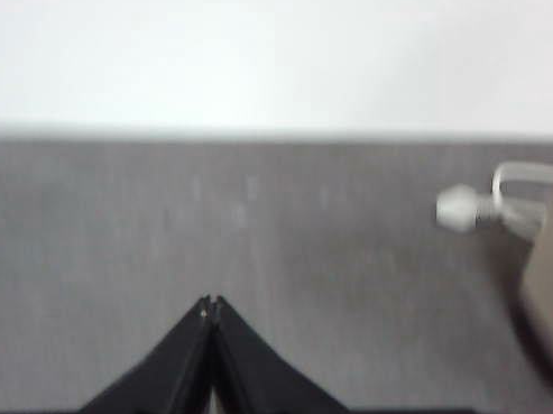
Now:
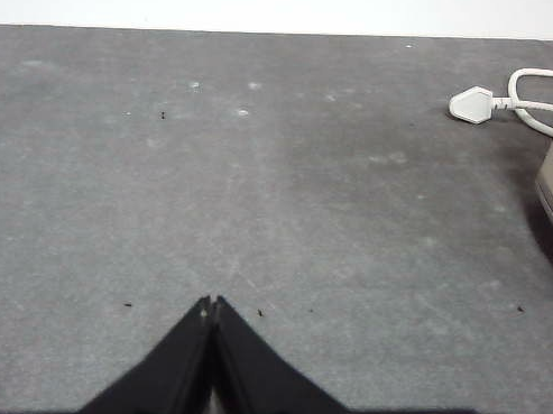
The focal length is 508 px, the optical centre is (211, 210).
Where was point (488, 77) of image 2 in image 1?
[473, 178]
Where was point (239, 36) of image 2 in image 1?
[239, 140]
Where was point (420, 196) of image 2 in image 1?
[409, 297]
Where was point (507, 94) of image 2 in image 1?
[491, 191]
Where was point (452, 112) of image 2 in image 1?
[439, 210]
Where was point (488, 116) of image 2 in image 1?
[474, 213]
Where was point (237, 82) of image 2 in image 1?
[236, 187]
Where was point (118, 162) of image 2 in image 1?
[122, 264]
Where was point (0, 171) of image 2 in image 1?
[12, 274]
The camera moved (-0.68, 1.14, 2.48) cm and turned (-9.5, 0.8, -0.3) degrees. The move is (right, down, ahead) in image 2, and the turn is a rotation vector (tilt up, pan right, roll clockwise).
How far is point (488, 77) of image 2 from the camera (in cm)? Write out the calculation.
In image 1: (473, 178)
Lens distortion: small
Without the rotation = (473, 178) rotated by (9.5, -0.8, 0.3) degrees = (471, 94)
Disparity in x = 471 - 488 = -17 px
Pixels from centre = 471 - 211 = 260 px
Depth = (focal length * move right - pixels from centre * move ahead) / disparity = (508 * (-0.68) - 260 * 2.48) / (-17) = (-345.44 - 644.8) / (-17) = -990.24 / (-17) = 58.2 cm
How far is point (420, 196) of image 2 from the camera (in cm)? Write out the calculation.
In image 1: (409, 297)
Lens distortion: small
Without the rotation = (409, 297) rotated by (9.5, -0.8, 0.3) degrees = (398, 213)
Disparity in x = 398 - 420 = -22 px
Pixels from centre = 398 - 211 = 187 px
Depth = (focal length * move right - pixels from centre * move ahead) / disparity = (508 * (-0.68) - 187 * 2.48) / (-22) = (-345.44 - 463.76) / (-22) = -809.2 / (-22) = 36.8 cm
